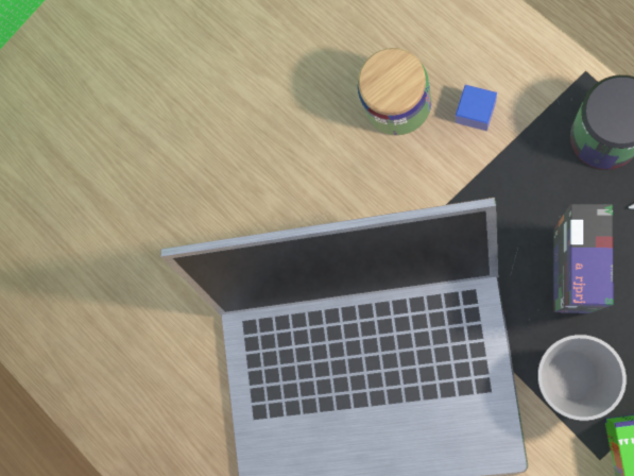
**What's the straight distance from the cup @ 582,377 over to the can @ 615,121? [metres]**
0.27 m

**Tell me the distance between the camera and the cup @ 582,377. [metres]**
0.94 m

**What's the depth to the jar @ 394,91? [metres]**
0.92 m

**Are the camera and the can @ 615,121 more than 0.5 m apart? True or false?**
true

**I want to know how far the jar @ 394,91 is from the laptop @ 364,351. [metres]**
0.28 m

